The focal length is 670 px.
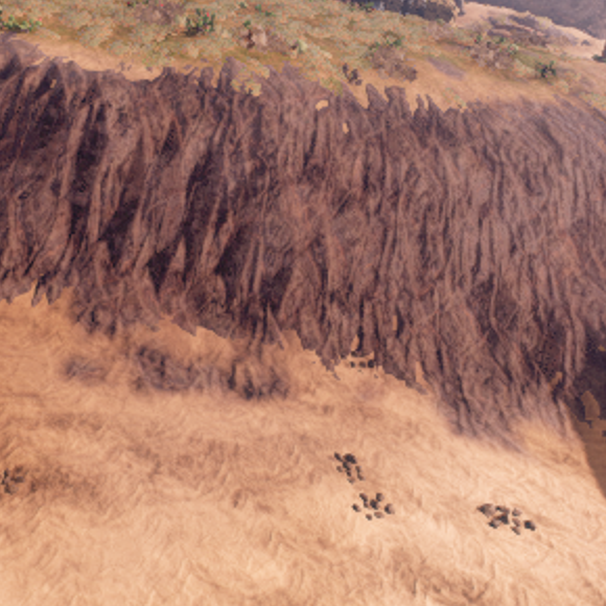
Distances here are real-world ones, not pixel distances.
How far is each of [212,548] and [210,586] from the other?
0.58 metres

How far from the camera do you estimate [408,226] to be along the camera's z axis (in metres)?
15.2

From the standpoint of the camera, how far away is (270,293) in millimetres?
14466

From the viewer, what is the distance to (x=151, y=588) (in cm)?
863

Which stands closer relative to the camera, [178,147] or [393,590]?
[393,590]

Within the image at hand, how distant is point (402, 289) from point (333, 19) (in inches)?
391

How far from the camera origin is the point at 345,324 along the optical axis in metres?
14.5

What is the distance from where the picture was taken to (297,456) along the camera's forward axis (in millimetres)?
11544

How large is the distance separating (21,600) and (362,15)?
18944 mm

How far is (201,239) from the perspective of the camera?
560 inches

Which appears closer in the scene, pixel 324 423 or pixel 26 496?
pixel 26 496

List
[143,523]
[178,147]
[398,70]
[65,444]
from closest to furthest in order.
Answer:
[143,523], [65,444], [178,147], [398,70]

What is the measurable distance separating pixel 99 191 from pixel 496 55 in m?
12.8

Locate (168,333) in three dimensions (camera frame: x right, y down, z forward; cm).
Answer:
(-271, 53, 1346)

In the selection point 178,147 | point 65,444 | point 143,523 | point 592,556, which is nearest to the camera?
point 143,523

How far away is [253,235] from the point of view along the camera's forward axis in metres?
14.4

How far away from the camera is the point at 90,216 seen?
13.8 m

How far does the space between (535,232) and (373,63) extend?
19.5ft

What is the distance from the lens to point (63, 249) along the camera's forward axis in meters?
13.7

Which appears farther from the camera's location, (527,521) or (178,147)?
(178,147)

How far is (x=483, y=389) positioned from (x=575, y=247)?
451 centimetres

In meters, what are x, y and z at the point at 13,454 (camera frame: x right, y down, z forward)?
(-4.15, 2.09, 9.78)

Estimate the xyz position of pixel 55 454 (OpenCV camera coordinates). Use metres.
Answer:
(-3.64, 2.14, 10.05)
